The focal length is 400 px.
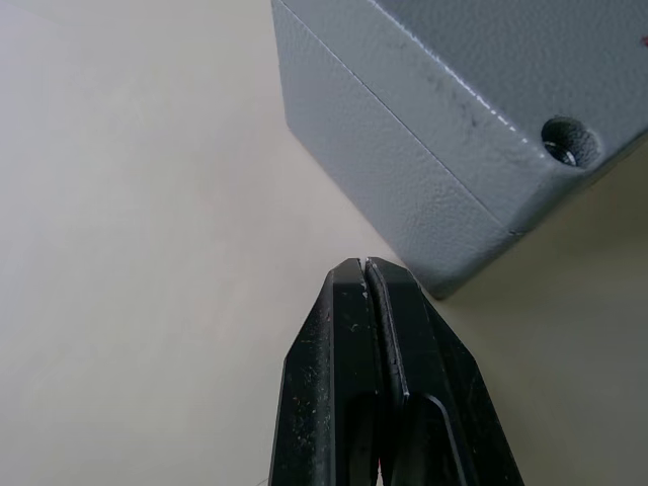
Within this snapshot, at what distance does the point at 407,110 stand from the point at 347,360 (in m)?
0.04

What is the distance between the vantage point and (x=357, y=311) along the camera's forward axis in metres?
0.07

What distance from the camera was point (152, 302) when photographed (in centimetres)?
10.0

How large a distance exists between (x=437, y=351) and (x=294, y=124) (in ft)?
0.24

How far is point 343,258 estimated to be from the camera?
0.336ft

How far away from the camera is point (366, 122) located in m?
0.08

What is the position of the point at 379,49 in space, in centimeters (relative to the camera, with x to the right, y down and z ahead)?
(0.9, -3.0, 6.2)

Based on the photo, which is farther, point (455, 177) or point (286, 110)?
point (286, 110)

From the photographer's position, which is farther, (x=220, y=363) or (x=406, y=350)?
(x=220, y=363)

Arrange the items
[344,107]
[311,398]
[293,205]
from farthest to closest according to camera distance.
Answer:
[293,205] > [344,107] > [311,398]

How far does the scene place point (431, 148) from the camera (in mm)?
65

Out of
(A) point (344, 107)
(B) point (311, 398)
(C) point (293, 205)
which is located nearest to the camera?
(B) point (311, 398)

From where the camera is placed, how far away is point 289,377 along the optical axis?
0.06 metres

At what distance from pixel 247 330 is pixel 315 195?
4.0 centimetres

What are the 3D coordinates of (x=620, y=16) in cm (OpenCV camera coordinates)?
(4.6, -3.5, 6.2)

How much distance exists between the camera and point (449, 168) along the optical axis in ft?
0.21

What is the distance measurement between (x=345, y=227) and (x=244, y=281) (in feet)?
0.10

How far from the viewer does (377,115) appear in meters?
0.07

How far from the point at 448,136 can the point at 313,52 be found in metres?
0.03

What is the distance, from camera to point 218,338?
9.5 centimetres

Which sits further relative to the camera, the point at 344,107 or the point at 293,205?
the point at 293,205

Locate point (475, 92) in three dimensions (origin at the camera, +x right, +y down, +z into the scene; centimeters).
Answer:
(2.0, -2.0, 5.4)

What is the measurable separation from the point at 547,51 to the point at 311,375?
0.195 feet
